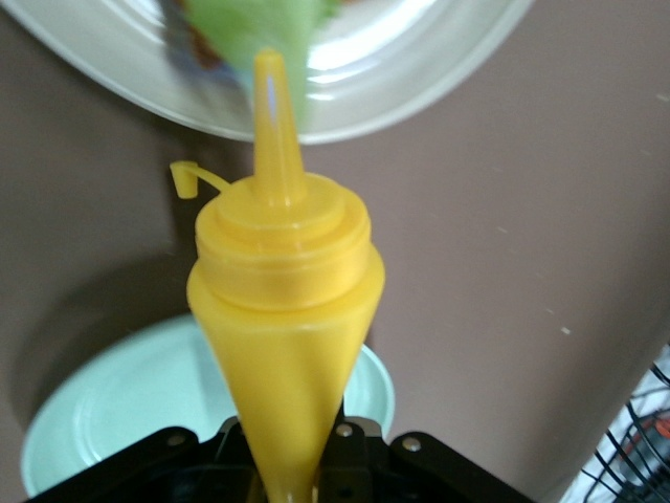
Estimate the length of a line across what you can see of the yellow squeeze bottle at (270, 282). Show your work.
Real span ≈ 5.5 cm
Edge pixels: (193, 314), (371, 242)
Apparent span = √((371 − 193)² + (314 − 242)²) = 192 px
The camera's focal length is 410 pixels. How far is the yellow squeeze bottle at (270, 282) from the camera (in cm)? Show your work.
Distance from the camera = focal length × real span ÷ apparent span = 410 × 5.5 ÷ 192 = 11.7 cm
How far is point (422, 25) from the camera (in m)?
0.16
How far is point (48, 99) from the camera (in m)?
0.15
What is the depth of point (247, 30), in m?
0.12
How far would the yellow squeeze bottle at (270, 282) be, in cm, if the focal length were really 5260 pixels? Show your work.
Distance from the camera = focal length × real span ÷ apparent span = 5260 × 5.5 ÷ 192 = 150.7 cm
